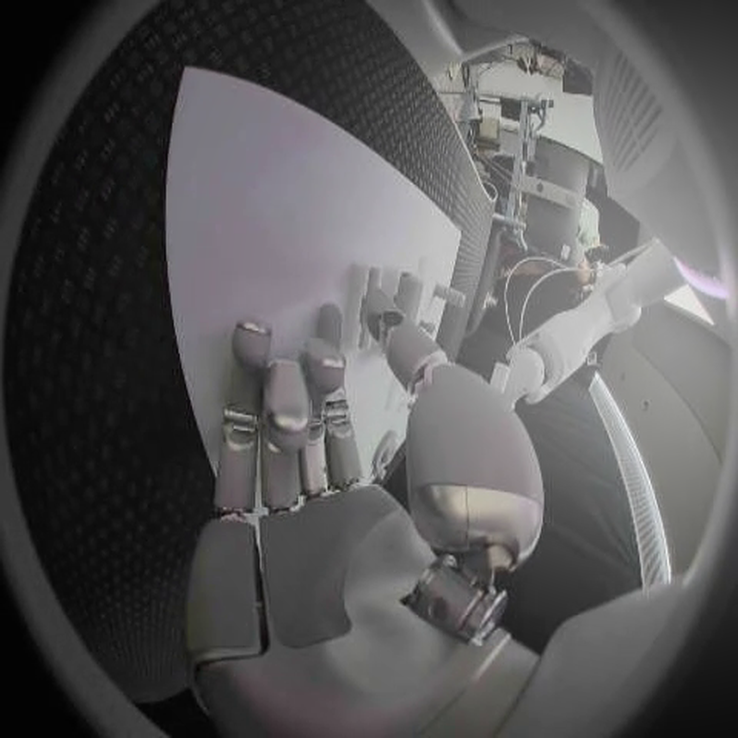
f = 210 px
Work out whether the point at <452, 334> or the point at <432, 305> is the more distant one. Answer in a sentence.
Of the point at <452, 334> and the point at <432, 305>, the one farther from the camera is the point at <452, 334>.

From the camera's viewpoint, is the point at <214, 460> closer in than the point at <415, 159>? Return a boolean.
true

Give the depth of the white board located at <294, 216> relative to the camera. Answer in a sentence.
The depth at the white board located at <294, 216> is 93 millimeters.

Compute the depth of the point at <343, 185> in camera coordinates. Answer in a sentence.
The camera is separated from the point at <343, 185> by 108 millimeters.

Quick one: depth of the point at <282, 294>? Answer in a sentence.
In this image, the depth of the point at <282, 294> is roughly 105 millimeters.

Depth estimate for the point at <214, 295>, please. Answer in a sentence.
The point at <214, 295> appears at a camera distance of 77 millimeters.

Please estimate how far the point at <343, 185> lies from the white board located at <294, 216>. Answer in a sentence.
The direct distance between the point at <343, 185> and the white board located at <294, 216> works out to 38 millimeters.

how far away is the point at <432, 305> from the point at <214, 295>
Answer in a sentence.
The point at <432, 305> lies at a distance from the point at <214, 295> of about 283 millimeters.

